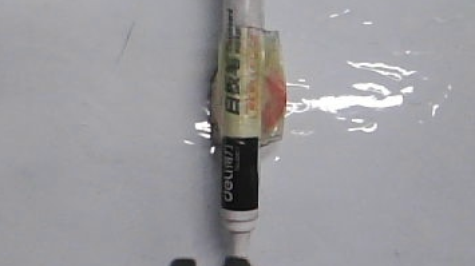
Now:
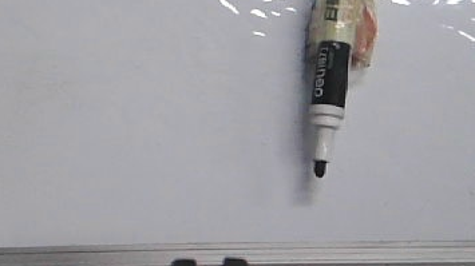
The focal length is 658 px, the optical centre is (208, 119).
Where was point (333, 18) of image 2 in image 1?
[235, 110]
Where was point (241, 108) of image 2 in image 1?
[147, 202]
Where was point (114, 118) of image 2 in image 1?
[5, 235]
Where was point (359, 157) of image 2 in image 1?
[279, 234]
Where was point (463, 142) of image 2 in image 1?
[386, 200]
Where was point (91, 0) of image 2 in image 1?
out of view
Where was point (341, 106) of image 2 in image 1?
[254, 207]
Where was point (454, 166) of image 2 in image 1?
[378, 227]
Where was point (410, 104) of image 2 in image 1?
[328, 167]
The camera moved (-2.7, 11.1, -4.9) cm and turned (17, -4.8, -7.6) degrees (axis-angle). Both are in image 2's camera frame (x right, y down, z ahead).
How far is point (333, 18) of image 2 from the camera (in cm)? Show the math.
Same point in image 1: (235, 110)
Lens distortion: small
With the camera's turn undone = (235, 110) rotated by (-17, 4.8, 7.6) degrees = (281, 318)
Disparity in y = 318 − 18 = 300 px
Pixels from centre = 318 − 119 = 199 px
Depth = (focal length × move down − pixels from centre × move ahead) / disparity = (658 × 11.1 − 199 × (-4.9)) / 300 = (7303.8 − (-975.1)) / 300 = 8278.9 / 300 = 27.6 cm
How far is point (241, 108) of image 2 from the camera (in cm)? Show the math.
Same point in image 1: (147, 202)
Lens distortion: small
With the camera's turn undone = (147, 202) rotated by (-17, 4.8, 7.6) degrees = (175, 407)
Disparity in y = 407 − 108 = 299 px
Pixels from centre = 407 − 119 = 288 px
Depth = (focal length × move down − pixels from centre × move ahead) / disparity = (658 × 11.1 − 288 × (-4.9)) / 299 = (7303.8 − (-1411.2)) / 299 = 8715 / 299 = 29.1 cm
